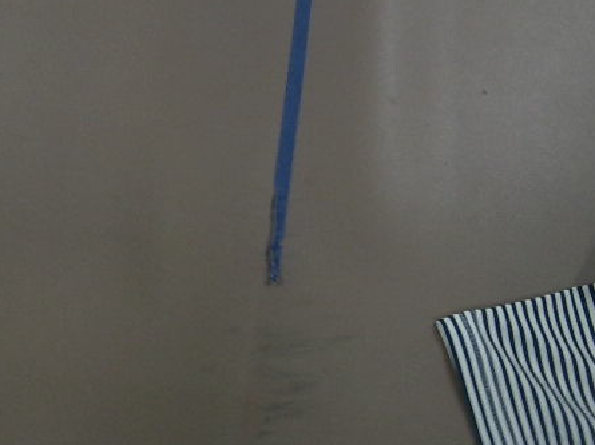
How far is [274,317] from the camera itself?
0.334 meters

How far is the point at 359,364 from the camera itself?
331mm

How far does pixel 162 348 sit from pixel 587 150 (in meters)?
0.278

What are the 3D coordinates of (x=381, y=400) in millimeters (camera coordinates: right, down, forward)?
(44, 93, 327)

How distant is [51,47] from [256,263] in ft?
0.590

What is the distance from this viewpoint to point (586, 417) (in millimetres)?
336

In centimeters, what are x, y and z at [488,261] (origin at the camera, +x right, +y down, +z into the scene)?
(10.8, 2.2, 35.8)

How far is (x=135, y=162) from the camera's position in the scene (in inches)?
13.85

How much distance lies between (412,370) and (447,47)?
20.3cm

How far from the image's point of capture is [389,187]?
14.35 inches

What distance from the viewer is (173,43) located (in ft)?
1.240

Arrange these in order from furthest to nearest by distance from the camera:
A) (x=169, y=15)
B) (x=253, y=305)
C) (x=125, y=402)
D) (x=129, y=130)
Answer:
1. (x=169, y=15)
2. (x=129, y=130)
3. (x=253, y=305)
4. (x=125, y=402)

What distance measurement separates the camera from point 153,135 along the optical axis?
1.174 feet

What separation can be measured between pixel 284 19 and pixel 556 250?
21.5 cm

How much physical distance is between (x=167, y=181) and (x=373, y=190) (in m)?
0.118

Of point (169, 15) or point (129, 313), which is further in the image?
point (169, 15)

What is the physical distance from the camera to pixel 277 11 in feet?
1.289

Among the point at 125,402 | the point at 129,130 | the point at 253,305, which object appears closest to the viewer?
the point at 125,402

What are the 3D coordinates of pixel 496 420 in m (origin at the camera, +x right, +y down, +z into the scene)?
(0.105, 0.104, 0.330)

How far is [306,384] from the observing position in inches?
12.79

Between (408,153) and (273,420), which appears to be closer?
(273,420)

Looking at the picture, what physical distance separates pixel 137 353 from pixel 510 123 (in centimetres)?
25.8

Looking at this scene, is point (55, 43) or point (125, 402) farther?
point (55, 43)
